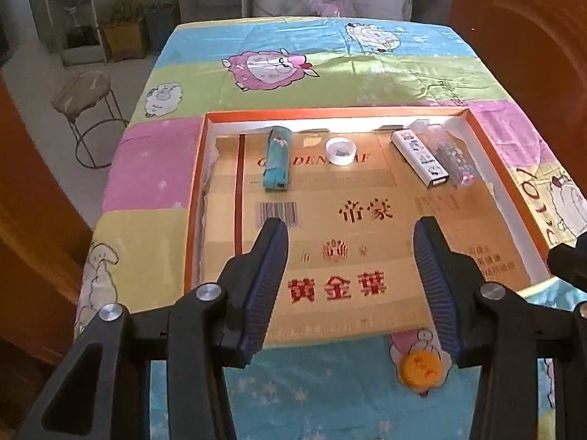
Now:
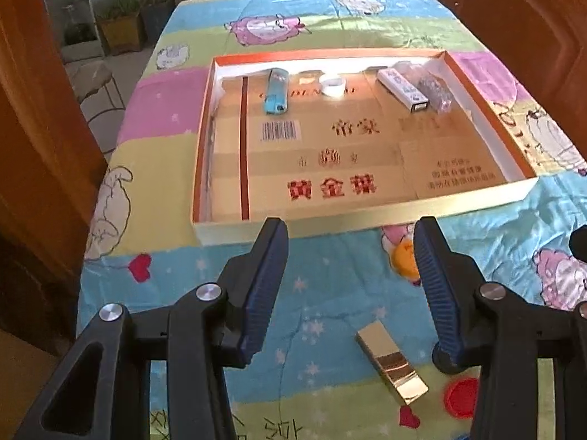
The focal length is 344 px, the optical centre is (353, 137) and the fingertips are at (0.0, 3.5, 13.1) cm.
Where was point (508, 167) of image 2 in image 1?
[528, 255]
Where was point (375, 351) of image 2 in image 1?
out of view
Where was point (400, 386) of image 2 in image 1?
out of view
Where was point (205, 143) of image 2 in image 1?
[196, 224]
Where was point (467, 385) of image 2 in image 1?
out of view
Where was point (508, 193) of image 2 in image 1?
[527, 293]
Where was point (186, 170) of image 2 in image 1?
[174, 258]
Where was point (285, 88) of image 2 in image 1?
[287, 155]
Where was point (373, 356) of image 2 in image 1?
out of view
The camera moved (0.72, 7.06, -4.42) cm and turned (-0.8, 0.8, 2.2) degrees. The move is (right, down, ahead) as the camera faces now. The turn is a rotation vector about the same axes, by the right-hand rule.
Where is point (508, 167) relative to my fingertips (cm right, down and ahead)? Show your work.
Same point in image 1: (528, 255)
Lens distortion: too large to triangulate
Depth by eye ≈ 32.9 cm
Right of the camera ≈ 16.0 cm
Down from the camera ≈ 3.1 cm
From the fingertips = (right, down, depth) − fingertips = (16.0, 3.1, 32.9) − (0.0, 3.5, 13.1) = (16.0, -0.4, 19.8) cm
Between the fingers? no
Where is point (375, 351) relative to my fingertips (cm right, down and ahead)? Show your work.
Same point in image 1: out of view, so can't triangulate
Depth by eye ≈ 18.7 cm
Right of the camera ≈ 1.4 cm
Down from the camera ≈ 13.6 cm
From the fingertips = (right, down, depth) − fingertips = (1.4, 13.6, 18.7) − (0.0, 3.5, 13.1) = (1.4, 10.1, 5.6) cm
Between the fingers? no
